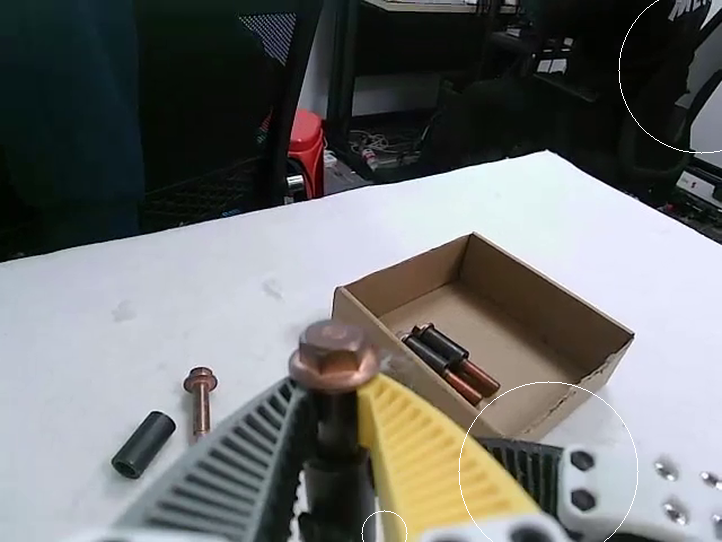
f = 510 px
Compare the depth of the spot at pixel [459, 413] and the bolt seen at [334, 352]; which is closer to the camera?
bolt seen at [334, 352]
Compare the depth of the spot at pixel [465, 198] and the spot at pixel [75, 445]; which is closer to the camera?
spot at pixel [75, 445]
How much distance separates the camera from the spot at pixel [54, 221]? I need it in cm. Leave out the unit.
67.1
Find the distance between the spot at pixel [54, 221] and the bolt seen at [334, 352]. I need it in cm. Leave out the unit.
69.0
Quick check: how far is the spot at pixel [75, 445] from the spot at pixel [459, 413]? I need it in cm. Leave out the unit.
27.3
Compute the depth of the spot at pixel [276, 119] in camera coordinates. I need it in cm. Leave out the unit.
87.3
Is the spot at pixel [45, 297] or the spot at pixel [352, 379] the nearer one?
spot at pixel [352, 379]
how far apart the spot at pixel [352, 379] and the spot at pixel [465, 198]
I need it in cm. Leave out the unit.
63.8
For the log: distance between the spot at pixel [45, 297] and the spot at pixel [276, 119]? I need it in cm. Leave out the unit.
51.2
